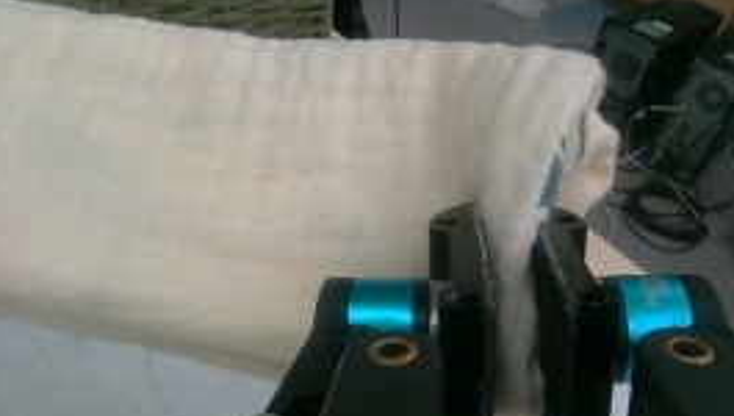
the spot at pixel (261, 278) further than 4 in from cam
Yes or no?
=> yes
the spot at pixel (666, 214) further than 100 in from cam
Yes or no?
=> no
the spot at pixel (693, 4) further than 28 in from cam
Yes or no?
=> yes
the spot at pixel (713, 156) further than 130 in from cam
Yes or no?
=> no
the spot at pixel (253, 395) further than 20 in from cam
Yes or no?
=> no
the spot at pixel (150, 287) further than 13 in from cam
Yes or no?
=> no
